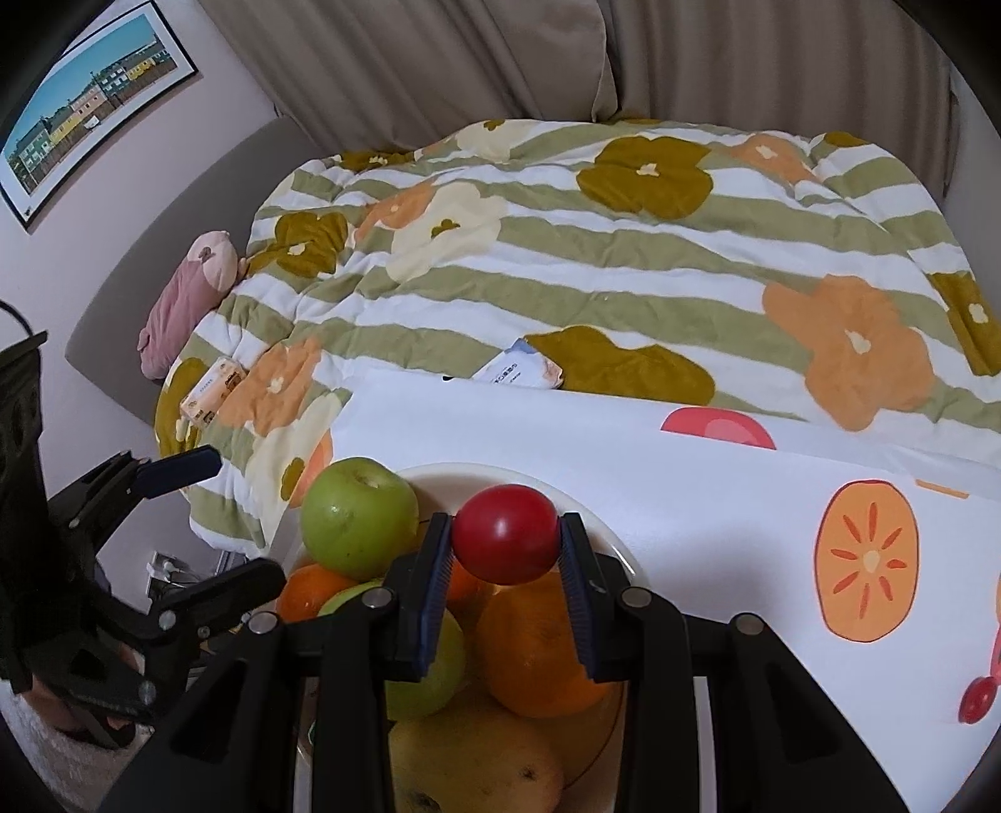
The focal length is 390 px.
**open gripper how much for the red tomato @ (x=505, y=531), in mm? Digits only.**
31

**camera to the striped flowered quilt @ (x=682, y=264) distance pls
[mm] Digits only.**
458

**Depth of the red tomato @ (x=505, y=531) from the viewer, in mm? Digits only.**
104

